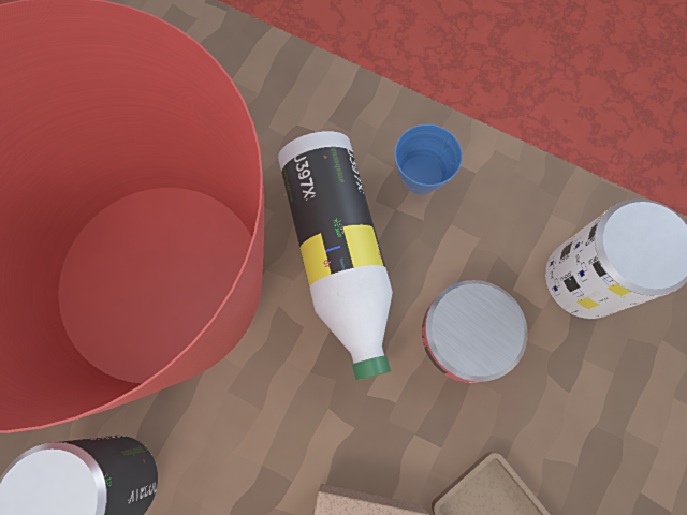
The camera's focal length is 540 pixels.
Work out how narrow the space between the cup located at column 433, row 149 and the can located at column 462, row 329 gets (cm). about 8.6 cm
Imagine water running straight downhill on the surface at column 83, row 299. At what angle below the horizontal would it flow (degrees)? about 0 deg
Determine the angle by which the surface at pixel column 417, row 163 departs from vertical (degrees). about 89 deg
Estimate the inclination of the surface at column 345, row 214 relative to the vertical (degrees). about 74 deg
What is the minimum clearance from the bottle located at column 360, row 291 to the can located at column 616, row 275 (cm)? about 14.3 cm
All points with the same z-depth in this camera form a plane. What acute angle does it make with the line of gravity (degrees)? about 74 deg
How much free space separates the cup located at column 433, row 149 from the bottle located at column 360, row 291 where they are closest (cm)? about 3.4 cm
